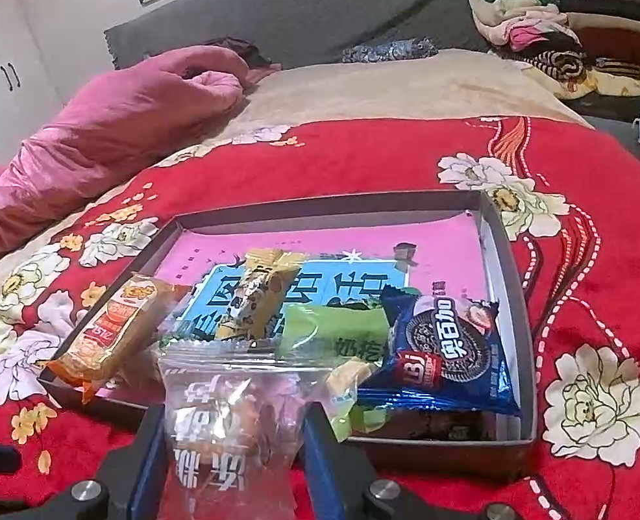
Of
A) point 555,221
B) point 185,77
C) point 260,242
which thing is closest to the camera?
point 555,221

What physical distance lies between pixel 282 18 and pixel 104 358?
6.883 feet

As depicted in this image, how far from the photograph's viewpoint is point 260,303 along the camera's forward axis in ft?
0.732

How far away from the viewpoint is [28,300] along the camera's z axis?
1.193ft

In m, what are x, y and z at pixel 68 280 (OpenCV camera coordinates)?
(-0.261, 0.015, 0.358)

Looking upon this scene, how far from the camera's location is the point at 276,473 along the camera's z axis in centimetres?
9.3

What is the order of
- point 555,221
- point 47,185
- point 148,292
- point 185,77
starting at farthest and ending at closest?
point 185,77
point 47,185
point 555,221
point 148,292

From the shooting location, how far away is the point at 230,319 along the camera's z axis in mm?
216

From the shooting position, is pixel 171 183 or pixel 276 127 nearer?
pixel 171 183

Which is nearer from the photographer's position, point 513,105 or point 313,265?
point 313,265

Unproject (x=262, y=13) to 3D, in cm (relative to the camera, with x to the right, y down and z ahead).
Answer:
(-23.0, -132.9, 182.7)

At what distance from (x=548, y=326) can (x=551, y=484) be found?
0.098 meters

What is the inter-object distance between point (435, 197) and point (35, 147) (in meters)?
0.790

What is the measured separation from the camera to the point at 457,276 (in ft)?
0.889

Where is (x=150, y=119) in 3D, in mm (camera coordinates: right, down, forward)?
(-355, -319, 782)

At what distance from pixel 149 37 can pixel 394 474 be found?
99.69 inches

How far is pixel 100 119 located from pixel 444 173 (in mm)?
682

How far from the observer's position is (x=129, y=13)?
2.025 meters

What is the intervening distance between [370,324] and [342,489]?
0.138m

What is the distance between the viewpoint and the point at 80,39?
212.3 centimetres

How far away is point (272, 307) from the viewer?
0.227m

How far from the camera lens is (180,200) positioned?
50.0 centimetres

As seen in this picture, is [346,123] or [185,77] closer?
[346,123]
